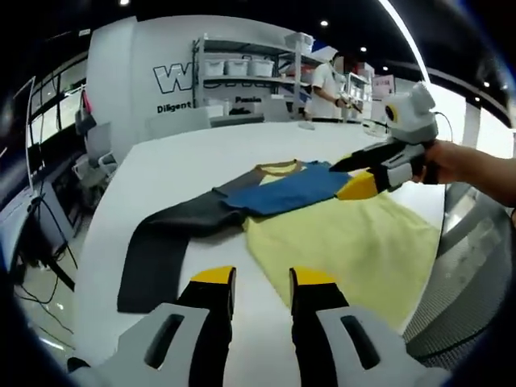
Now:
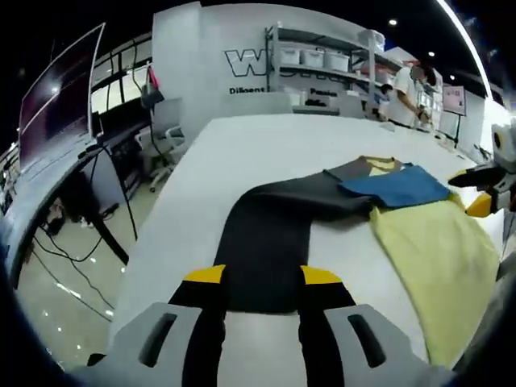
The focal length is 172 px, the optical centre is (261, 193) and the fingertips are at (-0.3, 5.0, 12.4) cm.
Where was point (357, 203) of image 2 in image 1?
[220, 219]
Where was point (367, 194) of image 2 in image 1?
[239, 208]
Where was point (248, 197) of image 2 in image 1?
[143, 226]
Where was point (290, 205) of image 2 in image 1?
[171, 228]
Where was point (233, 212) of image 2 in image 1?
[131, 243]
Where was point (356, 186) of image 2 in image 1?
[240, 199]
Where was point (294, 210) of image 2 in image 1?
[175, 233]
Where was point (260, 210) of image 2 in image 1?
[151, 237]
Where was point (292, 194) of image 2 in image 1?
[174, 218]
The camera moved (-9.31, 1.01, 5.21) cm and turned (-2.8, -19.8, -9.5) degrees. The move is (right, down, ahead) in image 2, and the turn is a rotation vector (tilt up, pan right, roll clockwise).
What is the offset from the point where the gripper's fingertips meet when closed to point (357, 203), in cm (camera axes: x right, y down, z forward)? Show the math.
In image 1: (220, 219)
Lens distortion: too large to triangulate
Depth by eye ≈ 18.7 cm
Right of the camera ≈ 11.7 cm
Down from the camera ≈ 1.2 cm
From the fingertips = (right, down, depth) - fingertips = (11.7, 1.2, 18.7) - (-0.3, 5.0, 12.4) = (12.0, -3.8, 6.3) cm
If I closed now, would that point be between the fingertips? no
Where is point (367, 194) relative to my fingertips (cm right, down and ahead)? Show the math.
In image 1: (239, 208)
Lens distortion: too large to triangulate
Depth by eye ≈ 21.3 cm
Right of the camera ≈ 15.1 cm
Down from the camera ≈ 0.2 cm
From the fingertips = (right, down, depth) - fingertips = (15.1, 0.2, 21.3) - (-0.3, 5.0, 12.4) = (15.4, -4.8, 8.9) cm
If I closed now, would that point be between the fingertips? no
